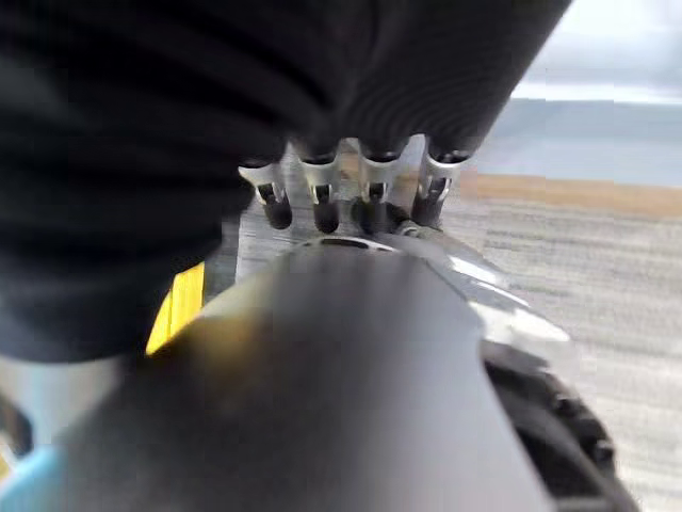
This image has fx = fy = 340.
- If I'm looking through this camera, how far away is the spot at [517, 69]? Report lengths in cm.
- 7.5 cm
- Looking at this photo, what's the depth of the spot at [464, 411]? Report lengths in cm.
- 6.7 cm
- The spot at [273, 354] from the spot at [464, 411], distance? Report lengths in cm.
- 4.1 cm
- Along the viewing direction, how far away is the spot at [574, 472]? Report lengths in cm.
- 7.6 cm
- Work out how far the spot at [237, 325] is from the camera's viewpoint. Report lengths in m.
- 0.084 m
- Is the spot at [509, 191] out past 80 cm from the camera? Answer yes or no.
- no
